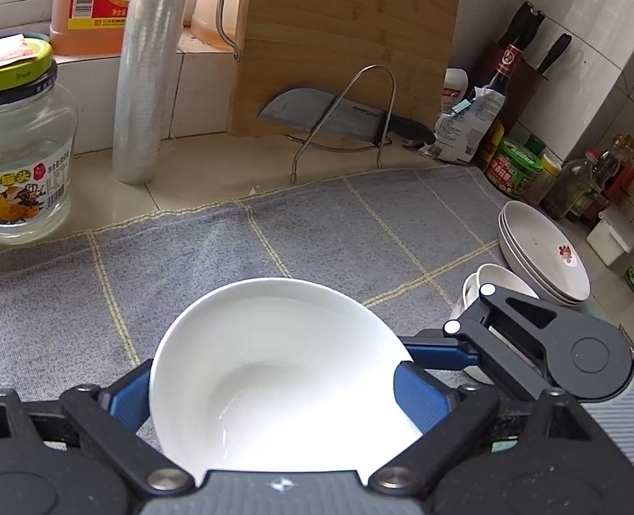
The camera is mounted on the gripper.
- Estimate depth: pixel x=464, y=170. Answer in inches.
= 24.6
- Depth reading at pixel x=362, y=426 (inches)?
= 5.9
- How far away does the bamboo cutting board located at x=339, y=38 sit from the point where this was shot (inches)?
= 14.4
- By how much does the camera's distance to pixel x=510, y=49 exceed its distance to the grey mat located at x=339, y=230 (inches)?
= 5.7
